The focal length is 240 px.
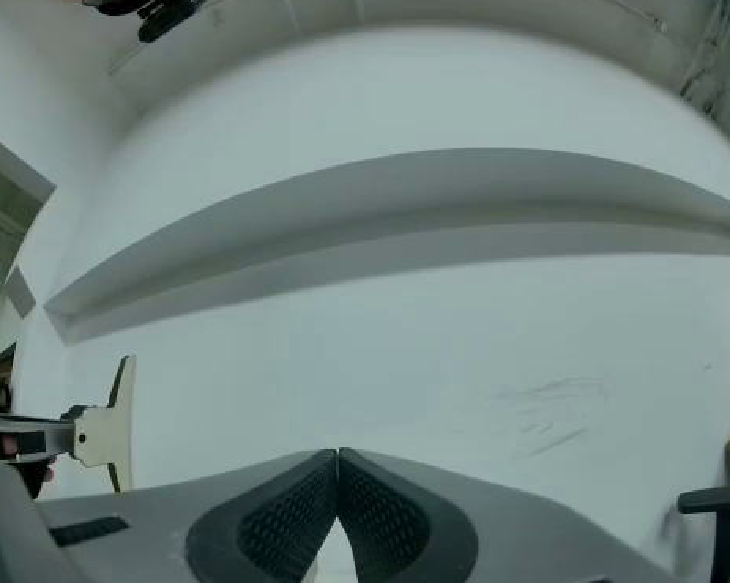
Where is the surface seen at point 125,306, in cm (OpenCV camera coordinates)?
(-78.5, 1.6, 56.2)

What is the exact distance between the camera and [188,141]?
2.013 ft

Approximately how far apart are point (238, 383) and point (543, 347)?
606 millimetres

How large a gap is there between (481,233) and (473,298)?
0.509 feet

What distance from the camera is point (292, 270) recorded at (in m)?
0.515

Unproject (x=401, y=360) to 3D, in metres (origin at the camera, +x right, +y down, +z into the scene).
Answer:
(0.066, 0.121, 0.411)

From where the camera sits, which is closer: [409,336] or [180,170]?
[409,336]

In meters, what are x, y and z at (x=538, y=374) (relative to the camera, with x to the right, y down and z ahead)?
(0.321, 0.138, 0.372)

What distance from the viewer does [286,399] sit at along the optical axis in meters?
0.400

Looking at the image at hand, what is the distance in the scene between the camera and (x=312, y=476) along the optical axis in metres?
0.075

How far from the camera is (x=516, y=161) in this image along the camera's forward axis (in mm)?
418

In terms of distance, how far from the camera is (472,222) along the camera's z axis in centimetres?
51.4

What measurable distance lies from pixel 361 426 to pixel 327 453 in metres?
0.321

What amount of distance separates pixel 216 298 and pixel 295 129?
1.431 feet

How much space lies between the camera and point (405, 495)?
5.9cm

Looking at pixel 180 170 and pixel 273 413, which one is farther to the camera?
pixel 180 170

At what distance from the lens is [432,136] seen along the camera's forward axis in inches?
16.33

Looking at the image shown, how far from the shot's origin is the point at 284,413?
38.9 centimetres

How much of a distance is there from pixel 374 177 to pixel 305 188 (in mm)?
132

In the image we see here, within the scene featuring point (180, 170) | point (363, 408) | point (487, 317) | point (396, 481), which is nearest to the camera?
point (396, 481)

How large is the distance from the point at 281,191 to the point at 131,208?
535 mm

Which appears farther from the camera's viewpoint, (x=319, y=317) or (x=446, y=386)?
(x=319, y=317)

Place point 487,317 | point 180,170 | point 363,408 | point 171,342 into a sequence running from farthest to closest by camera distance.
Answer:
point 180,170 → point 171,342 → point 487,317 → point 363,408
